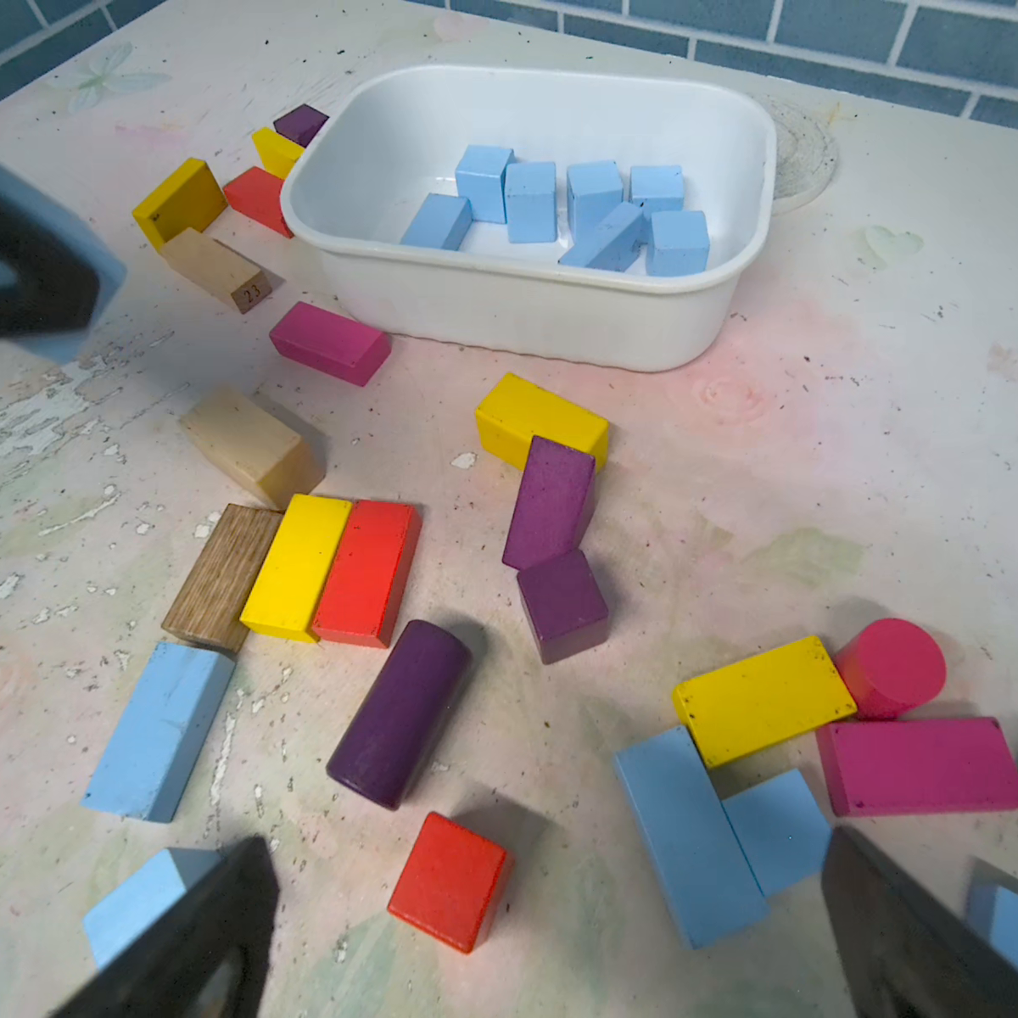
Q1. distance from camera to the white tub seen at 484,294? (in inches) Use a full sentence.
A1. The camera is separated from the white tub seen at 484,294 by 11.1 in.

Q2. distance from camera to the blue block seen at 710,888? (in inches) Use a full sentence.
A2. The camera is separated from the blue block seen at 710,888 by 7.3 in.

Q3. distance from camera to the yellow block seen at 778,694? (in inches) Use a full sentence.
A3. The camera is separated from the yellow block seen at 778,694 by 8.4 in.

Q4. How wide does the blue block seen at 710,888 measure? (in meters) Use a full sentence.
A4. The estimated width of the blue block seen at 710,888 is 0.029 m.

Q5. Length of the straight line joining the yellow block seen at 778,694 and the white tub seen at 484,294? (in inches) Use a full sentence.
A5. The distance separating the yellow block seen at 778,694 and the white tub seen at 484,294 is roughly 8.4 in.

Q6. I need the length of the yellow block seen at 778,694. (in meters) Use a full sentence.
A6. The longest measurement of the yellow block seen at 778,694 is around 0.060 m.

